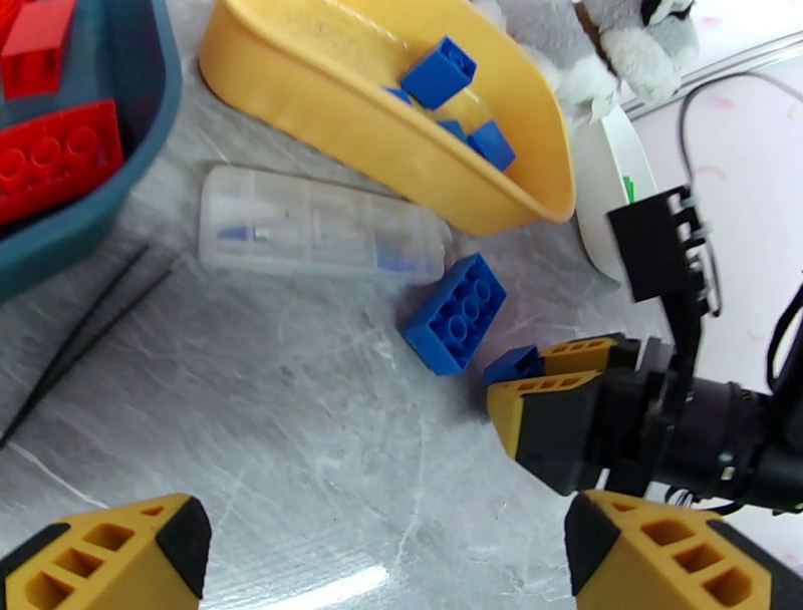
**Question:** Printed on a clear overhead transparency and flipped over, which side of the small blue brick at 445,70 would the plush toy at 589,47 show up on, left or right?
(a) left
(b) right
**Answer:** (a) left

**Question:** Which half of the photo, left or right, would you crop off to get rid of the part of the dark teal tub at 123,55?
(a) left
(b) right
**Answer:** (a) left

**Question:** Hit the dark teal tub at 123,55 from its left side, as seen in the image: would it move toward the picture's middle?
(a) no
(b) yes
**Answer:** (b) yes

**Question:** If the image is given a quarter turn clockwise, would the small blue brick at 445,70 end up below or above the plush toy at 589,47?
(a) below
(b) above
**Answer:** (b) above

